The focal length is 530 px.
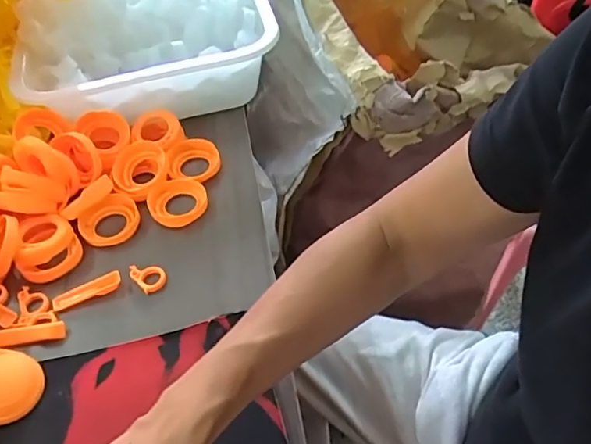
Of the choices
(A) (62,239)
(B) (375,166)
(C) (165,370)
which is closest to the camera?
(C) (165,370)

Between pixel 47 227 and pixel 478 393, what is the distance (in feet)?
1.424

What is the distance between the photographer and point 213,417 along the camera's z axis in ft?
0.968

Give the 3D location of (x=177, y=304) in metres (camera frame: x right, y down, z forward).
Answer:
(-0.102, 0.071, 0.459)

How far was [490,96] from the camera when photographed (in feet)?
2.230

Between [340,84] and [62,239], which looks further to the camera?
[340,84]

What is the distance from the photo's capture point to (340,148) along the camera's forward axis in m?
0.679

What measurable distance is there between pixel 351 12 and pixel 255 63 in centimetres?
34.0

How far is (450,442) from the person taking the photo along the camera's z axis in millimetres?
461

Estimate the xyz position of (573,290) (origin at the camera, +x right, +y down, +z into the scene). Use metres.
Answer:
(0.143, 0.035, 0.273)

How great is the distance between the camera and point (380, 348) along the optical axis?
1.799 ft

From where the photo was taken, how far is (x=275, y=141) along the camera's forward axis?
2.716 ft

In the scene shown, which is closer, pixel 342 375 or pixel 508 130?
pixel 508 130

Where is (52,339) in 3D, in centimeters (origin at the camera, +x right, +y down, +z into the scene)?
(-20.5, 9.9, 45.0)

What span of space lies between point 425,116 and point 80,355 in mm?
451

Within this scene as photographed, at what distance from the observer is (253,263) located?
1.605 ft

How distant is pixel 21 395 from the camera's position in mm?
406

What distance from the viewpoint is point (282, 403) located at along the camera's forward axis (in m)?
0.391

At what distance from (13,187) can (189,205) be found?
0.538 feet

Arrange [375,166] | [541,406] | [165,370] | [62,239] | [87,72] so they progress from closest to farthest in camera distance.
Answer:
[541,406]
[165,370]
[62,239]
[87,72]
[375,166]

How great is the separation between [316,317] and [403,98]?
0.354 meters

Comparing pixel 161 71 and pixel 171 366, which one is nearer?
pixel 171 366

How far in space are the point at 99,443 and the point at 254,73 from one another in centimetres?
40.5
